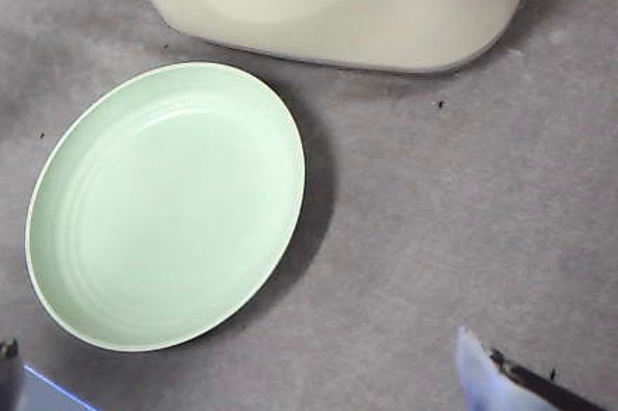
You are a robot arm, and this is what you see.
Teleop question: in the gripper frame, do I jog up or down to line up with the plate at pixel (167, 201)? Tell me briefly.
Move the gripper down.
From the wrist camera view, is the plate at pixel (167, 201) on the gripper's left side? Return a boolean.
True
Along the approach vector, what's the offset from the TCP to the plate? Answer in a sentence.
Depth-wise, along the approach, the plate lies in front of the fingers by 0.288 m.
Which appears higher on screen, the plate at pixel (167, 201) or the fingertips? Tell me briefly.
The plate at pixel (167, 201) is higher in the picture.
